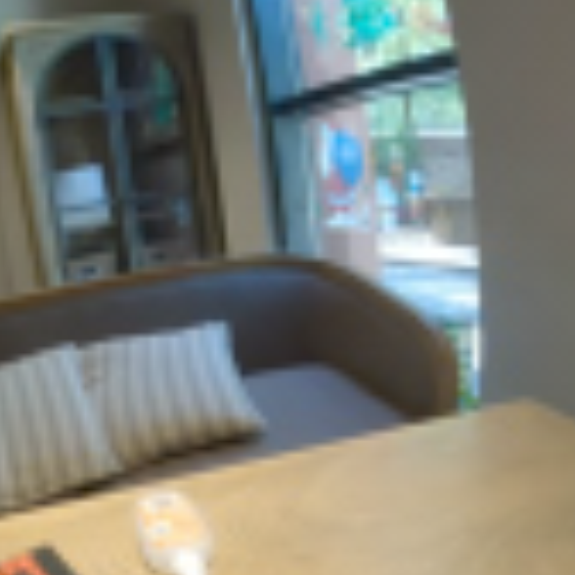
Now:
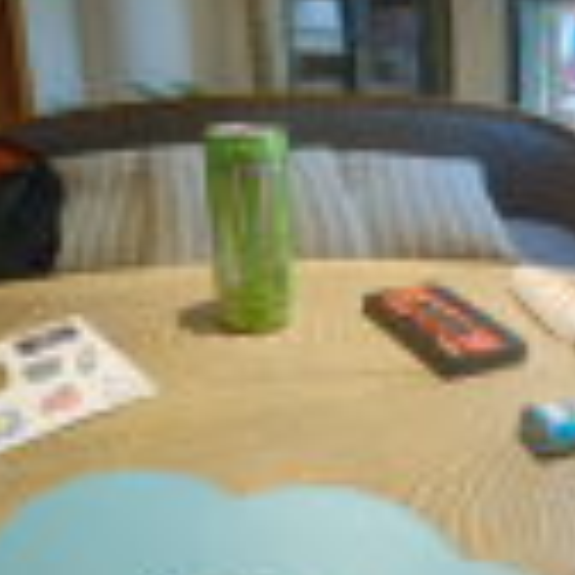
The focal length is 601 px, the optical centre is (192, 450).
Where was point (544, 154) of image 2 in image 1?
[293, 293]
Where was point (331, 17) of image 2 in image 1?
[96, 186]
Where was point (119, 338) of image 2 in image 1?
out of view
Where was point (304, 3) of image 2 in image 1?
[68, 177]
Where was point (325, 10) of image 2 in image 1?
[89, 180]
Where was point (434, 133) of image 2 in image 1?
[177, 302]
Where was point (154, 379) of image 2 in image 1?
out of view
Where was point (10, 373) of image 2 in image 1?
out of view
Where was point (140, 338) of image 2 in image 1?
out of view
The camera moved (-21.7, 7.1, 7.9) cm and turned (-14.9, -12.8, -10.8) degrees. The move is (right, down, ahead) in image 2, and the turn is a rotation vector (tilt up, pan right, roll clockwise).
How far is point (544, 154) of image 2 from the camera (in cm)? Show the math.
Same point in image 1: (293, 293)
Lens distortion: too large to triangulate
Depth by eye ~ 118.2 cm
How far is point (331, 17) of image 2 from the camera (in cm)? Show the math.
Same point in image 1: (96, 186)
Lens distortion: too large to triangulate
Depth by eye ~ 192.1 cm
